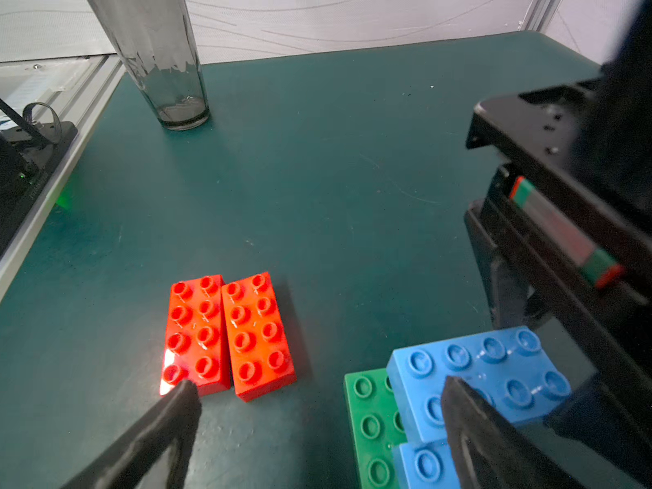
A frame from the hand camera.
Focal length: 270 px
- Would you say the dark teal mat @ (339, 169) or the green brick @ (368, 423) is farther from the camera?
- The dark teal mat is the more distant one.
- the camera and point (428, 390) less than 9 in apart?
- Yes
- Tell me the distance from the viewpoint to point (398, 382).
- It's roughly 12.7 cm from the lens.
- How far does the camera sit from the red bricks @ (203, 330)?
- Roughly 16.0 cm from the viewpoint.
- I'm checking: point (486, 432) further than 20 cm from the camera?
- No
